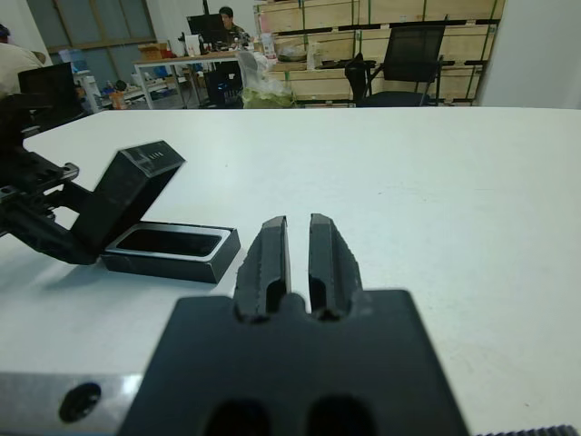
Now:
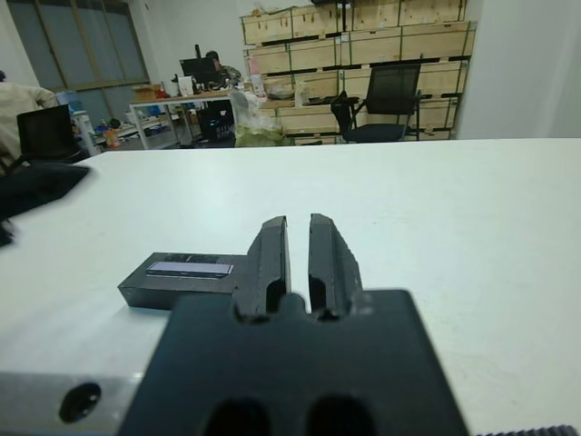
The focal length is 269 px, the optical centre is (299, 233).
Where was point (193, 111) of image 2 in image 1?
[201, 73]
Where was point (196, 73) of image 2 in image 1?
[203, 31]
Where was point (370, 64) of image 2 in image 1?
[390, 25]
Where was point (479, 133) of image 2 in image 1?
[502, 105]
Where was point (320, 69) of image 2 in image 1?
[336, 28]
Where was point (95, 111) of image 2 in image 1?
[101, 71]
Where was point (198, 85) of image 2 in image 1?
[205, 45]
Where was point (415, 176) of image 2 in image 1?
[431, 147]
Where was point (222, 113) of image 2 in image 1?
[231, 76]
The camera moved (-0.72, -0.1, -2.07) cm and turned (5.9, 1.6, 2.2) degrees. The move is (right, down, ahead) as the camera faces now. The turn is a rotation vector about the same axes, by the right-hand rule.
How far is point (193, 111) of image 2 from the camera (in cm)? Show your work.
In image 1: (201, 73)
Lens distortion: small
Corrected for the turn = (201, 73) rotated by (-5.9, -1.6, -2.2) degrees = (192, 111)
Disparity in x = 192 - 193 = -1 px, too small to triangulate
Depth by eye ≈ 375.2 cm
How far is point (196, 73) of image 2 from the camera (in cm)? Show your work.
In image 1: (203, 31)
Lens distortion: small
Corrected for the turn = (203, 31) rotated by (-5.9, -1.6, -2.2) degrees = (194, 73)
Disparity in x = 194 - 196 = -2 px, too small to triangulate
Depth by eye ≈ 339.1 cm
